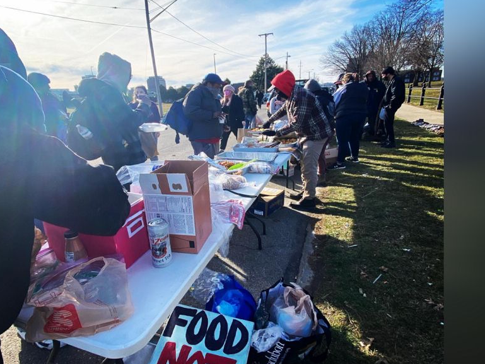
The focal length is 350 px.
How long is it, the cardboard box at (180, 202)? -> It measures roughly 0.372 m.
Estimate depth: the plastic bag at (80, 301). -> It's 1.025 m away.
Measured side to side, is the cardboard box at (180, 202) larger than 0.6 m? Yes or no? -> No
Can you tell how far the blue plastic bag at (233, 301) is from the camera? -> 1.589 m or so.
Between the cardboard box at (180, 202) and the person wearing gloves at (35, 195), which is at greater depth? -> The cardboard box is further.
